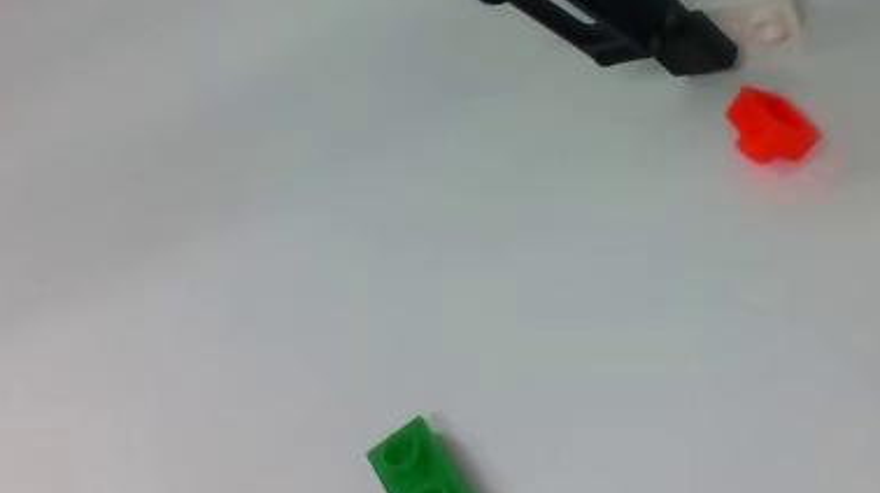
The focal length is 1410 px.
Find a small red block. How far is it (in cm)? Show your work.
Location: (778, 133)
Opposite edges: (735, 103), (802, 156)
Apparent span = sqrt((802 - 735)**2 + (156 - 103)**2) = 85 px
Real span ~ 2.1 cm
Depth = focal length * real span / apparent span = 1410 * 2.1 / 85 = 34.8 cm
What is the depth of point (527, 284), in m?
0.35
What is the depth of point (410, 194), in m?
0.39
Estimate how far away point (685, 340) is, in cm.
32.6
